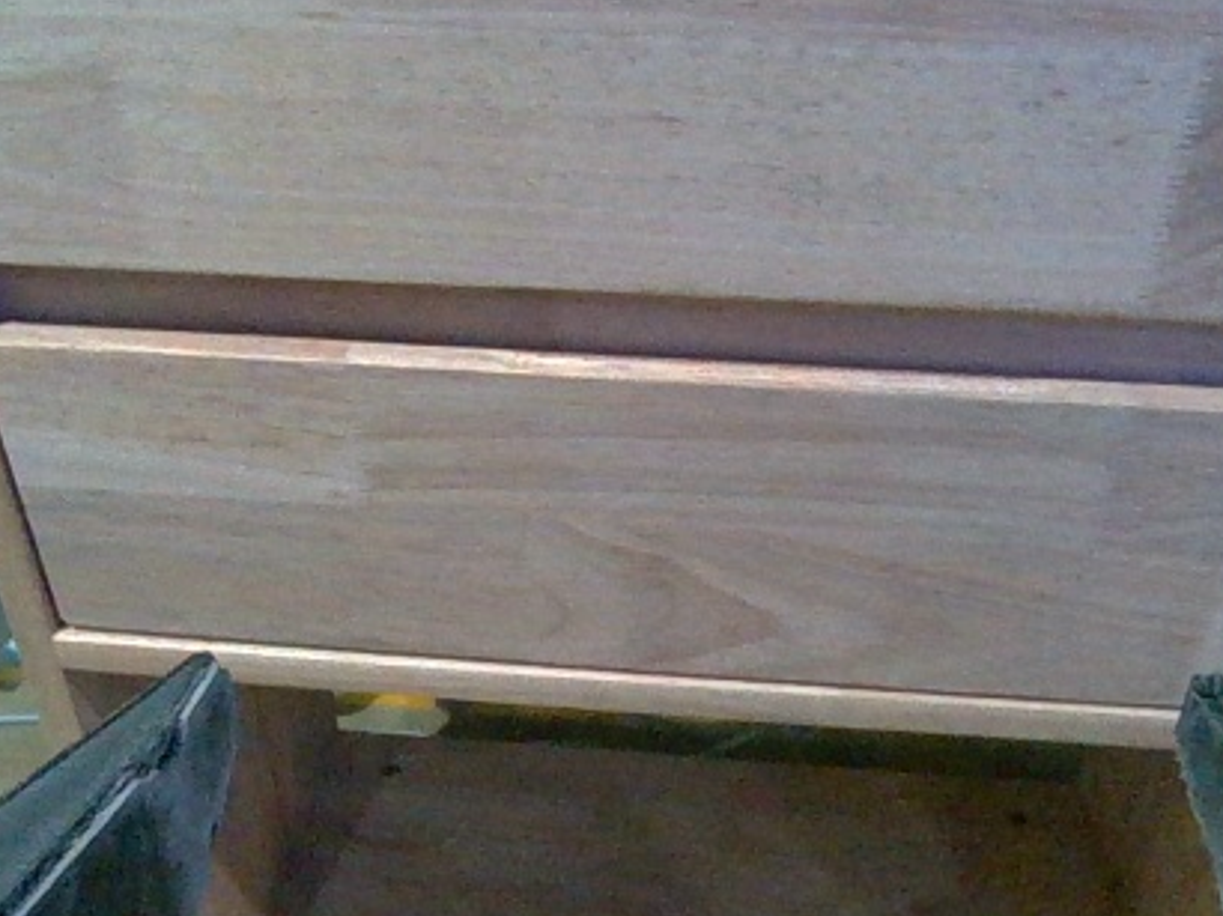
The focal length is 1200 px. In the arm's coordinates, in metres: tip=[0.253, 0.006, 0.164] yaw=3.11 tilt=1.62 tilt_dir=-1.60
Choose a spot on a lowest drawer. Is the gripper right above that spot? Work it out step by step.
Lowest drawer: at (723, 517)
Where the gripper would land: below the image
Error right in the image ≈ 0.038 m
Error up in the image ≈ 0.280 m
Image right, in the arm's axes = (cos(yaw), sin(yaw)) = (cos(3.11), sin(3.11)) = (-1.000, 0.032)
Image up, in the arm's axes = (-sin(yaw), cos(yaw)) = (-0.032, -1.000)
Move = error right × image right + error up × image up = 0.038 × (-1.000, 0.032) + 0.280 × (-0.032, -1.000) = (-0.047, -0.279) m
Goal = tip + move = (0.253, 0.006) + (-0.047, -0.279) = (0.206, -0.273) m
Distance to move = √((-0.047)² + (-0.279)²) = 0.283 m
Lined up (within 0.02 m)? 0.283 ≥ 0.02, so no
